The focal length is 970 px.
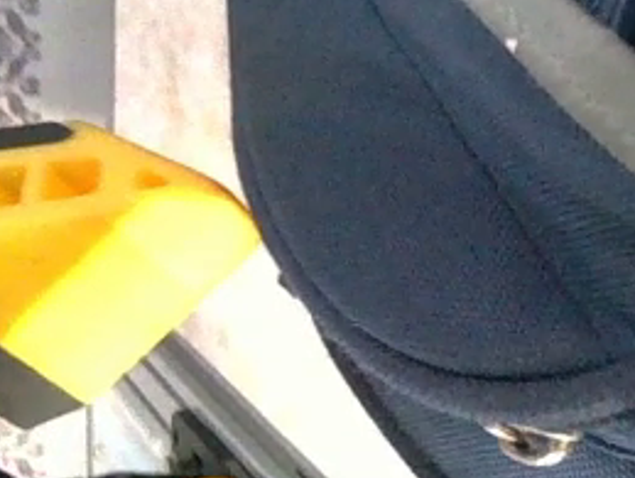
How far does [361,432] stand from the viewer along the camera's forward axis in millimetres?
433

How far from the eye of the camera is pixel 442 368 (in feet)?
0.504

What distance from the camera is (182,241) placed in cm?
17.2

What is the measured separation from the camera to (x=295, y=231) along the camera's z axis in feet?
0.645

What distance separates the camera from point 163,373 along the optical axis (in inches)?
26.43

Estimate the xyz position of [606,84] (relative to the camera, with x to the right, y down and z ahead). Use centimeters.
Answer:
(4.1, -2.2, 13.3)

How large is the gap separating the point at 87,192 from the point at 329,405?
295 mm

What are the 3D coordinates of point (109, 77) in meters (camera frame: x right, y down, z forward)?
(-0.159, -0.126, 0.773)

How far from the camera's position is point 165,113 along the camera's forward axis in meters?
0.619

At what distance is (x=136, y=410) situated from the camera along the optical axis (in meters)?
0.728

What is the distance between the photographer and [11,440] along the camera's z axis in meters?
0.807

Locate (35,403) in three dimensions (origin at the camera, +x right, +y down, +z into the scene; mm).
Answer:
(-55, 33, 203)

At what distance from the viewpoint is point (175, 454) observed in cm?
62.4
